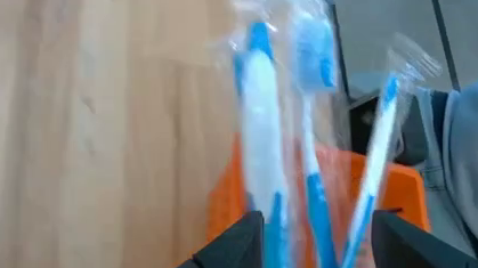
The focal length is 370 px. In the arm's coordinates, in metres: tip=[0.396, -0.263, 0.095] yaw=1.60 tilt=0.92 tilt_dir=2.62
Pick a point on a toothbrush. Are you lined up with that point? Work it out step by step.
Toothbrush: pixel (267, 184)
Spot straight below the gripper: (194, 259)
Gap right in the picture ≈ -0.001 m
Gap up in the picture ≈ 0.019 m
Picture right, in the arm's axes = (cos(yaw), sin(yaw)) = (cos(1.60), sin(1.60)) = (-0.029, 1.000)
Picture up, in the arm's axes = (-sin(yaw), cos(yaw)) = (-1.000, -0.029)
Move = gap right × picture right + gap up × picture up = -0.001 × (-0.029, 1.000) + 0.019 × (-1.000, -0.029) = (-0.019, -0.002) m
Target = tip + move = (0.396, -0.263) + (-0.019, -0.002) = (0.377, -0.265) m
Distance to move = √((-0.019)² + (-0.002)²) = 0.019 m
Lined up (within 0.02 m)? 0.019 < 0.02, so yes
